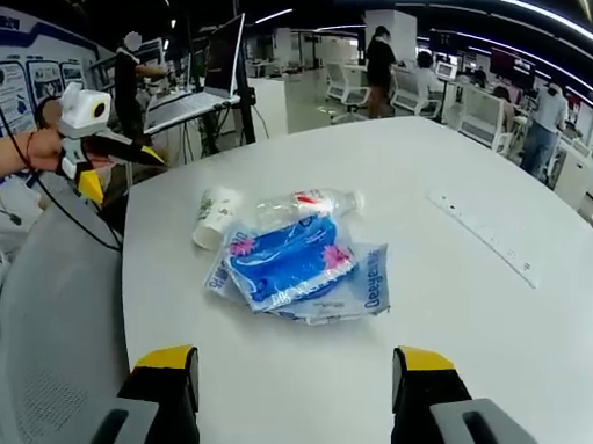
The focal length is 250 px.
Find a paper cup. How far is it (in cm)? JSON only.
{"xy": [212, 217], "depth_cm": 34.0}
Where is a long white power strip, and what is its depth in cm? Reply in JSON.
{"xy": [489, 238], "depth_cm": 34.4}
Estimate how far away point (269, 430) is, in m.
0.183
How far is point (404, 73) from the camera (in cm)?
210.8
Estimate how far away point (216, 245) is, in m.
0.357
